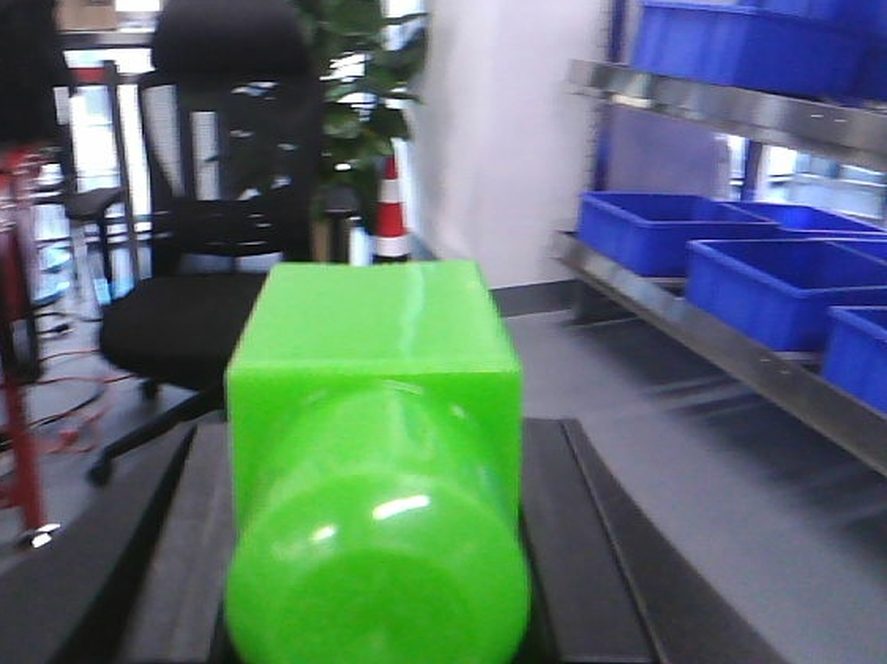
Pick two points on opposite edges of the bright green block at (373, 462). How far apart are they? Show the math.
Actual span ≈ 3.2 cm
Edge pixels: (232, 462), (520, 462)
Span in the image = 520 − 232 = 288 px
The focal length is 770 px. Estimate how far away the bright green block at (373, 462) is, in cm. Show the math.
Depth = focal length × actual span ÷ span in the image = 770 × 3.2 ÷ 288 = 8.6 cm
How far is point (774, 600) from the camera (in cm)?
146.8
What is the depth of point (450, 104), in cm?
253.8
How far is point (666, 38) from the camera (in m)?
1.844
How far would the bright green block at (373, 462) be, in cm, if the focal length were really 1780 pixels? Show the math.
Depth = focal length × actual span ÷ span in the image = 1780 × 3.2 ÷ 288 = 19.8 cm
